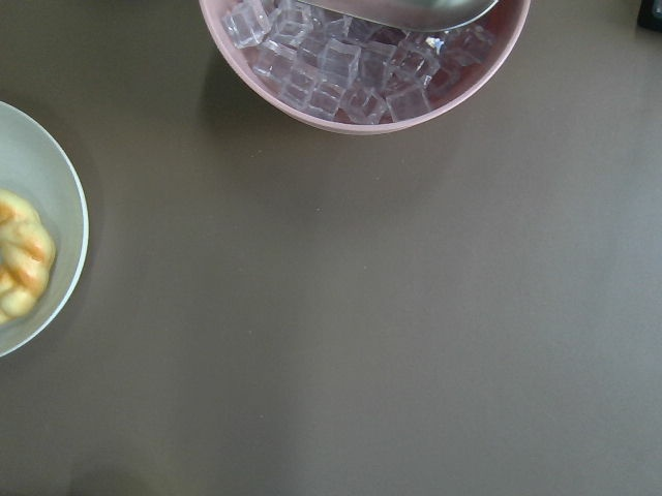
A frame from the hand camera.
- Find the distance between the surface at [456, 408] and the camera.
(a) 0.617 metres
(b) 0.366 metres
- (b)
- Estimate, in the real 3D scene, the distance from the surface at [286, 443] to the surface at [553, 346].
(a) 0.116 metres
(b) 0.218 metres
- (b)
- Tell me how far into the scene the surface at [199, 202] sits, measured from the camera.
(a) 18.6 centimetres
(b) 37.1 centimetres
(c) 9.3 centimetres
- (b)
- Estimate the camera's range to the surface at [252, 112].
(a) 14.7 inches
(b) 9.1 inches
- (a)
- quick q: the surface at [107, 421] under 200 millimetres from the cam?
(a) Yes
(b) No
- (b)
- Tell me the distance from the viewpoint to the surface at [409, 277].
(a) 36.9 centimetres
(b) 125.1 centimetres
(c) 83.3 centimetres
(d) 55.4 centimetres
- (a)
